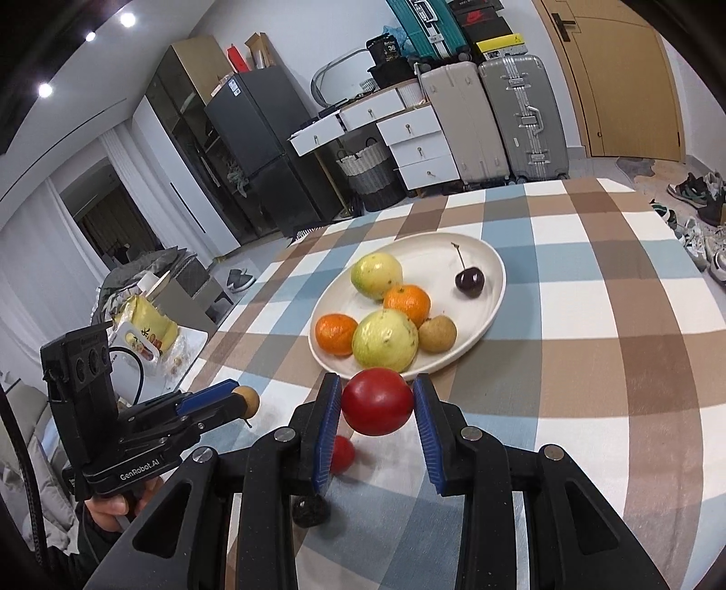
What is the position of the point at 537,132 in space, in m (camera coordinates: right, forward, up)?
(0.972, 1.201, 1.095)

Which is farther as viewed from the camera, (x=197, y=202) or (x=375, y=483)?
(x=197, y=202)

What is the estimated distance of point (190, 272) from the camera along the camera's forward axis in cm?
181.5

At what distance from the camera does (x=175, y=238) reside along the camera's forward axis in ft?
10.464

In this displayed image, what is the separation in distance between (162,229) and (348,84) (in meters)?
3.201

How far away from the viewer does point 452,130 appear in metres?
1.472

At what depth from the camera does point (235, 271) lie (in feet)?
8.287

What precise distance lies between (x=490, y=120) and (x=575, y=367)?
1761 millimetres

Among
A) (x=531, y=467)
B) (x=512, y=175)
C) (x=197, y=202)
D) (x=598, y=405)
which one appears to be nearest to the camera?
(x=531, y=467)

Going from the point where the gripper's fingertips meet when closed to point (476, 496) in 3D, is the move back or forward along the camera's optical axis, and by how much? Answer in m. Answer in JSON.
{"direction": "back", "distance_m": 0.077}

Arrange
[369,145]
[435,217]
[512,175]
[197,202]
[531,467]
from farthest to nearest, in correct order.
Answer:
[197,202] → [369,145] → [512,175] → [435,217] → [531,467]

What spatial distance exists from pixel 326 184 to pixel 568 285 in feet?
7.968

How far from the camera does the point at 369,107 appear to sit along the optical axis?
151.6cm

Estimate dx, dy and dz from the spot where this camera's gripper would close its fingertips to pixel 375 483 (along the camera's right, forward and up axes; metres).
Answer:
(-0.002, 0.068, -0.102)

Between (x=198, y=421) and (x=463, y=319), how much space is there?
265mm

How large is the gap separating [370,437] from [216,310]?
2295mm

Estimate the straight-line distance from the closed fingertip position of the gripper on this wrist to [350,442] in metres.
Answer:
0.116

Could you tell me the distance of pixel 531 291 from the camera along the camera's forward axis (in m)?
0.265

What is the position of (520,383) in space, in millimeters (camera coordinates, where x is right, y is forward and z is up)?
(119, 205, -58)

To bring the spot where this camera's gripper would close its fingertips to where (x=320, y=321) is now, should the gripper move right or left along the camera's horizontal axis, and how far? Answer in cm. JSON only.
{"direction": "left", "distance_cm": 6.2}

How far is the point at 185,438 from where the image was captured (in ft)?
0.539

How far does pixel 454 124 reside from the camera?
142.9 centimetres

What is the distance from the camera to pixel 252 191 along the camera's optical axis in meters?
2.615

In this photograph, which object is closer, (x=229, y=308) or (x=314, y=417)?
(x=314, y=417)

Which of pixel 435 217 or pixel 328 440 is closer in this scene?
pixel 328 440

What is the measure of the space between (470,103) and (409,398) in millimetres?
1844

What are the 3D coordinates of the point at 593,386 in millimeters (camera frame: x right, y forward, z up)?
(173, 167, -58)
